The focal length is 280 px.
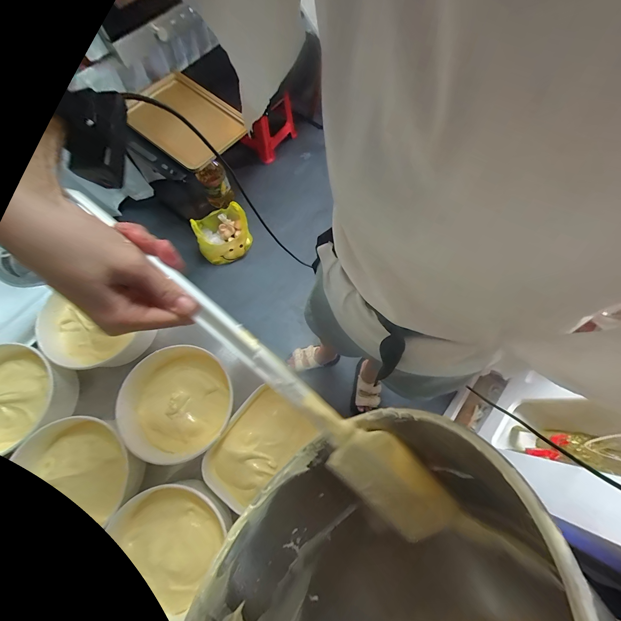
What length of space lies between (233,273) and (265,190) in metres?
0.43

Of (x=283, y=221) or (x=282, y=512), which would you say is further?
(x=283, y=221)

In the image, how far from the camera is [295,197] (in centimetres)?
142.4

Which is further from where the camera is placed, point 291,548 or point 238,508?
point 238,508

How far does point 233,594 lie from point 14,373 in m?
0.47

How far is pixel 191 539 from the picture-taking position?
36.2cm

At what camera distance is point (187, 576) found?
34.6 centimetres

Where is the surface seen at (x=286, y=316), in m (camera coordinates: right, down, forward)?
(-0.113, 0.029, 1.304)

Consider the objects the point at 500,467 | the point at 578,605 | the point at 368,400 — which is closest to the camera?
the point at 578,605

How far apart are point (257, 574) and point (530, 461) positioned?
739 millimetres

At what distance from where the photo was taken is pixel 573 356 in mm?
196

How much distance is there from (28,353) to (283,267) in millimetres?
991

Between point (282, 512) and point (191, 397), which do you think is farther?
point (191, 397)

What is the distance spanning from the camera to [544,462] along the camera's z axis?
626 mm

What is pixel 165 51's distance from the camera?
898 millimetres

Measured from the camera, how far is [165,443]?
15.91 inches

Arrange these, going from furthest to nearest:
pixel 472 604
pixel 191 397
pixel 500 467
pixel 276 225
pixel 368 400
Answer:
pixel 276 225 > pixel 368 400 > pixel 191 397 > pixel 472 604 > pixel 500 467

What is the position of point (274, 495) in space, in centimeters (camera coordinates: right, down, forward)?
(-3.2, 16.5, 24.6)

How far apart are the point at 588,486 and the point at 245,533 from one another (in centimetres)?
63.2

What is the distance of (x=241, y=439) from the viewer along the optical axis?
397mm

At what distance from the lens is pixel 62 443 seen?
400 millimetres

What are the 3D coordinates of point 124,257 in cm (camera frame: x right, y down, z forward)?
(-12.2, -3.5, 18.1)

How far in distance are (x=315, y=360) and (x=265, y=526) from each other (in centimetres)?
92.5
